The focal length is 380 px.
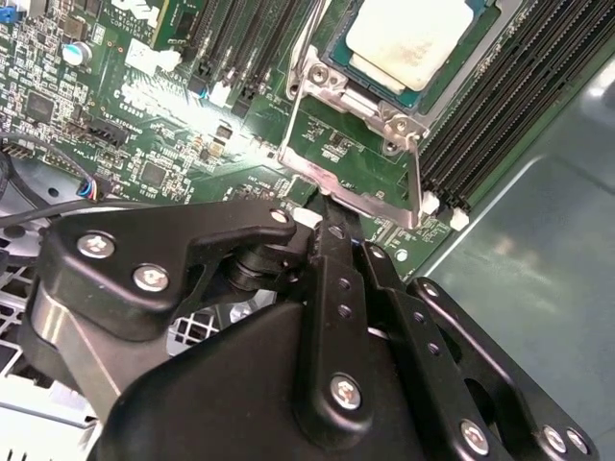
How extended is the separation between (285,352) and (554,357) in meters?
0.12

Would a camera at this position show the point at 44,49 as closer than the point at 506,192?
Yes

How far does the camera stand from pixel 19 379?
6.73 inches

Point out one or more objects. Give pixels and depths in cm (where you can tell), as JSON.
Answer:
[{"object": "cpu", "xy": [408, 39], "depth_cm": 16.1}, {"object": "locking lever", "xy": [416, 182]}]

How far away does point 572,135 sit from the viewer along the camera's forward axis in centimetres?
17.8

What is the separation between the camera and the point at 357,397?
0.207ft

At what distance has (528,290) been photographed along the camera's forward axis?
165 millimetres

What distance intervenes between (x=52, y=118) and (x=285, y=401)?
18.8 centimetres

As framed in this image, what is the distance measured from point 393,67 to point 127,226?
0.14 meters

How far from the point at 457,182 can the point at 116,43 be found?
17.7 cm

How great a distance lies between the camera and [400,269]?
237 mm

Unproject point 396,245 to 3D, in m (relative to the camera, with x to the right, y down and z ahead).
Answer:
(0.054, 0.010, 0.227)

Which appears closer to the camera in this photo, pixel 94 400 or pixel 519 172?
pixel 94 400

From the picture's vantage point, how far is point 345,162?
0.20 metres

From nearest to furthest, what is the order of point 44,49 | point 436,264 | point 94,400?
point 94,400
point 44,49
point 436,264

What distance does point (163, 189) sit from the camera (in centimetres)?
20.4

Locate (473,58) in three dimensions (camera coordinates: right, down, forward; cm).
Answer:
(7.6, -7.7, 17.1)

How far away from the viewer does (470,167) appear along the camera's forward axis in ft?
0.65
